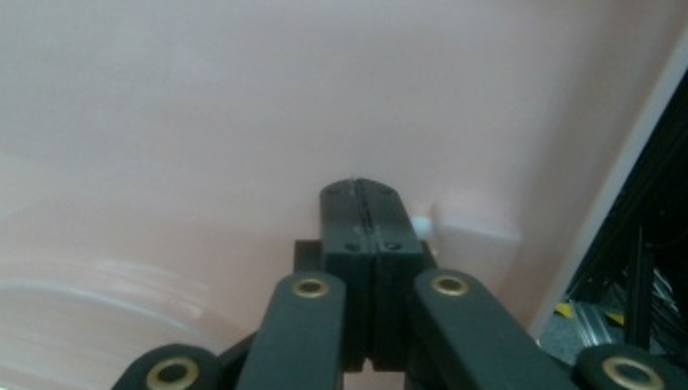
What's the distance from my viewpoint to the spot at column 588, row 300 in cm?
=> The camera is separated from the spot at column 588, row 300 by 124.2 centimetres.
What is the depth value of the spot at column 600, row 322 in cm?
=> The spot at column 600, row 322 sits 118.9 centimetres from the camera.
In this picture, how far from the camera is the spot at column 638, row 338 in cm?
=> The spot at column 638, row 338 appears at a camera distance of 106.0 centimetres.
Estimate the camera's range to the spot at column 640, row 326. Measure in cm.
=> The spot at column 640, row 326 has a depth from the camera of 106.6 centimetres.
